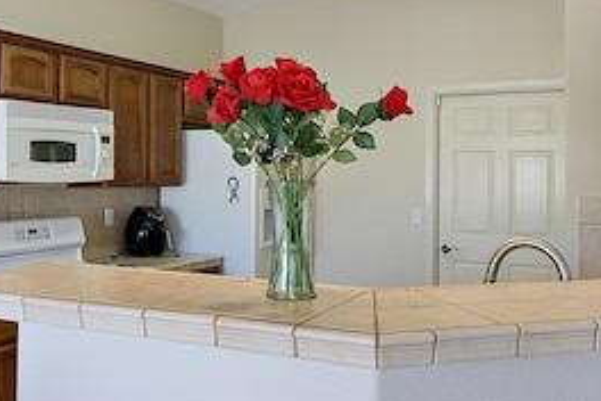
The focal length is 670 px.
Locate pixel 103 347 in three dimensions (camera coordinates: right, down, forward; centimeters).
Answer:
(-43, 32, 147)

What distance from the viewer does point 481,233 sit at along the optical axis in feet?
14.8

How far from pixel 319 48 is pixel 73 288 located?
150 inches

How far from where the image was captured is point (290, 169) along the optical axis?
4.39 ft

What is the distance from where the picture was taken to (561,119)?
4.29m

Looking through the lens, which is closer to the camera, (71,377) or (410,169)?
(71,377)

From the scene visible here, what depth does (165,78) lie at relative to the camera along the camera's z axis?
14.0 ft

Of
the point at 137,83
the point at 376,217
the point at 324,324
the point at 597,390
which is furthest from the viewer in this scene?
the point at 376,217

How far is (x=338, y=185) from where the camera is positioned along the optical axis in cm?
489

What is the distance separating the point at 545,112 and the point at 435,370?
3.48 metres

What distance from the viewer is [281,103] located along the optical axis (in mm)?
1253

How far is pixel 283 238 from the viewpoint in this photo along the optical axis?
4.46 ft

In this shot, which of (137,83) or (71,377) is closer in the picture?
(71,377)

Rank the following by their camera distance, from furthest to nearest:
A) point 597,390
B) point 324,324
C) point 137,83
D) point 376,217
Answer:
point 376,217 > point 137,83 > point 597,390 > point 324,324

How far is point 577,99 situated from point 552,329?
272 centimetres

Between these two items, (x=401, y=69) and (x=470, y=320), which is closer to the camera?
(x=470, y=320)

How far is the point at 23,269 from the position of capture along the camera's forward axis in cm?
170

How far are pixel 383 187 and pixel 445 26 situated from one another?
1190mm

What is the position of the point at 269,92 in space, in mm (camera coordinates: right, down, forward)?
(-56, -200, 1227)

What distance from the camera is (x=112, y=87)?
3.82 metres

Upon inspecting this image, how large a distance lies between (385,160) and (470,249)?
0.84 m

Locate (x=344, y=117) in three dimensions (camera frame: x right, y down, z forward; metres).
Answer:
(0.09, -0.17, 1.33)

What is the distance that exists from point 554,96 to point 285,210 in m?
3.46
